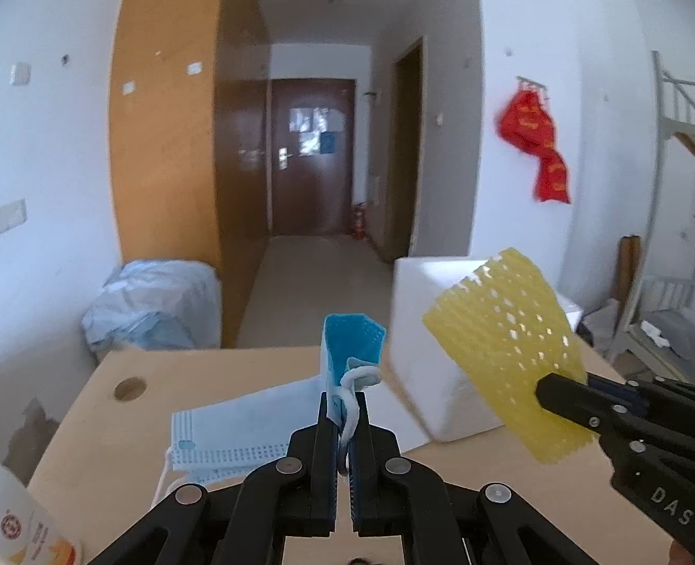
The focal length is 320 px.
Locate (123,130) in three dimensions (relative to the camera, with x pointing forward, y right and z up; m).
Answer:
(1.183, -1.085, 0.791)

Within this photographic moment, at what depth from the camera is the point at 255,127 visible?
254.6 cm

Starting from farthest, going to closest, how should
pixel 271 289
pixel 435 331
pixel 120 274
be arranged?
1. pixel 271 289
2. pixel 120 274
3. pixel 435 331

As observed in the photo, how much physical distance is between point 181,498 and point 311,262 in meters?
3.07

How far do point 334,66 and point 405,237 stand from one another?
2340mm

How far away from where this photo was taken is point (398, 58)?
2344 mm

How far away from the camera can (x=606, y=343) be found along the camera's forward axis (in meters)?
1.67

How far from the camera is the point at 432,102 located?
1.84 metres

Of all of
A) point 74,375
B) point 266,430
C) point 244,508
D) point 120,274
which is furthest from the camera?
point 120,274

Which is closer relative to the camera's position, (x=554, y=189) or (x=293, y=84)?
(x=554, y=189)

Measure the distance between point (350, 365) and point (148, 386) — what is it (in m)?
0.43

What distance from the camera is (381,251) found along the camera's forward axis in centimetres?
324.3

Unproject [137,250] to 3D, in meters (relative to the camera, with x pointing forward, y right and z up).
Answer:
(1.430, -1.090, 0.198)

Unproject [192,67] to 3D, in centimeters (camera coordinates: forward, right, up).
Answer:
(114.4, -70.9, 103.7)

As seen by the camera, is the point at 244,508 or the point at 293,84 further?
the point at 293,84

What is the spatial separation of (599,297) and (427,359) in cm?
233.9

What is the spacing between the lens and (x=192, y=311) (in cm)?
125.4

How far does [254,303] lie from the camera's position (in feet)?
7.42

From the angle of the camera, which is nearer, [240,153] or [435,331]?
[435,331]

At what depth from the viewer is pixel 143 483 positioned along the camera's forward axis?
0.795ft

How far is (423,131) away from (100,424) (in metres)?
2.31

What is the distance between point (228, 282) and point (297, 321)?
0.56m

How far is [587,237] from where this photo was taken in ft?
5.41
